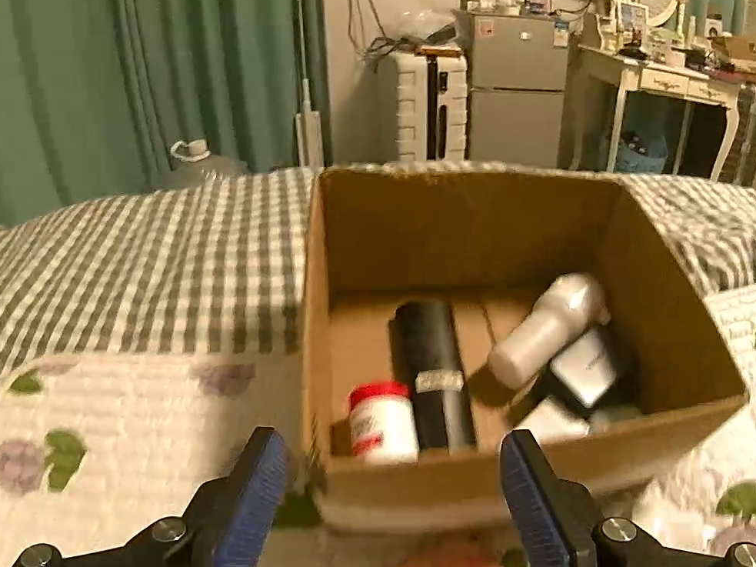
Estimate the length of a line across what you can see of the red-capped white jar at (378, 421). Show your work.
True size ~ 3.6 cm
Edges: (348, 425), (413, 418)
Size in pixels = sqrt((413 - 348)**2 + (425 - 418)**2) = 65 px
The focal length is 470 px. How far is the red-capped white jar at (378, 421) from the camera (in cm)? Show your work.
Distance = focal length * true size / size in pixels = 470 * 3.6 / 65 = 26.0 cm
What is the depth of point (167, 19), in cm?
160.4
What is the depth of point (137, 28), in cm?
157.5
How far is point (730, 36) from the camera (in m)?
1.54
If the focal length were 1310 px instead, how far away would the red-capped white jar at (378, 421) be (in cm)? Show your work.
Distance = focal length * true size / size in pixels = 1310 * 3.6 / 65 = 72.6 cm
